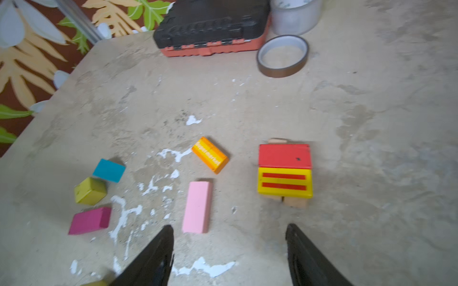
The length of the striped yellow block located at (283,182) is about 0.057m.
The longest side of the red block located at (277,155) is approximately 0.058m.
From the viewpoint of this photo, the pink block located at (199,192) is 0.220m away.
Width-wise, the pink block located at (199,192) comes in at 0.032m.
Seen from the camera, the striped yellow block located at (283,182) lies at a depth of 0.182m.
